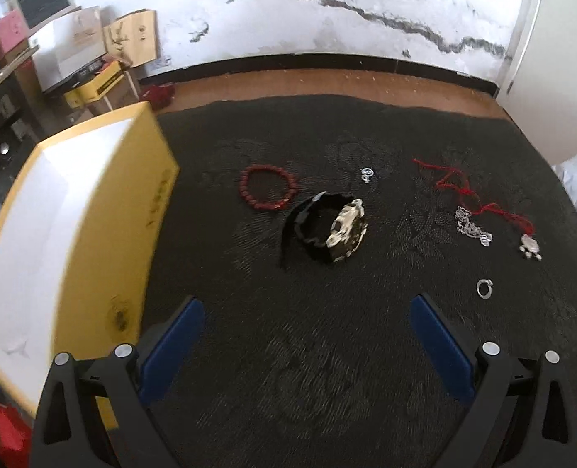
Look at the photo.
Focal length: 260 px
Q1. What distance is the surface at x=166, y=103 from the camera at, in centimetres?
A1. Roughly 119.0 cm.

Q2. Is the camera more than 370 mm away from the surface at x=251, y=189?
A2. No

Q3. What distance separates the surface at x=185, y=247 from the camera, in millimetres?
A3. Maybe 246 mm.

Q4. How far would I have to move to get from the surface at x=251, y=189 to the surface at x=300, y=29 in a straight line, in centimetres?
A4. Close to 133.0 cm.

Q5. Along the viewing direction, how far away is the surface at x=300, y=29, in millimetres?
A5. Approximately 1061 mm.

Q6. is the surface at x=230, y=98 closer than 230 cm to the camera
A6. Yes

